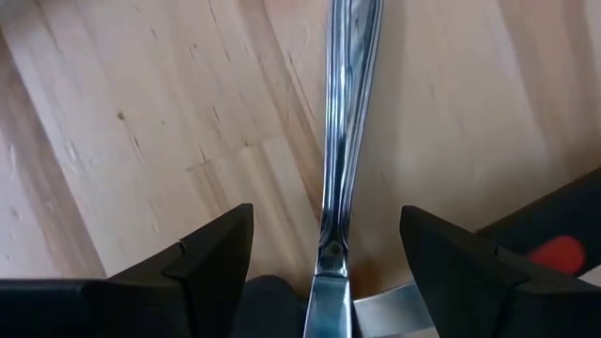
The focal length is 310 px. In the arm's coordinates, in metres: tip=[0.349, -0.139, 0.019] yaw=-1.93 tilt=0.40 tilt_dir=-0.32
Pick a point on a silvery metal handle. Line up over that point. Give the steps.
Silvery metal handle: pixel (355, 14)
Spot straight below the gripper: (330, 223)
Offset right in the image: about 0.009 m
Offset up in the image: about 0.077 m
Image right, in the arm's axes = (cos(yaw), sin(yaw)) = (cos(-1.93), sin(-1.93)) = (-0.352, -0.936)
Image up, in the arm's axes = (-sin(yaw), cos(yaw)) = (0.936, -0.352)
Move = offset right * image right + offset up * image up = 0.009 * (-0.352, -0.936) + 0.077 * (0.936, -0.352) = (0.069, -0.036) m
Target = tip + move = (0.349, -0.139) + (0.069, -0.036) = (0.418, -0.175) m
Distance to move = sqrt(0.069^2 + (-0.036)^2) = 0.078 m
Lined up before moving (within 0.02 m)? 0.078 >= 0.02, so no
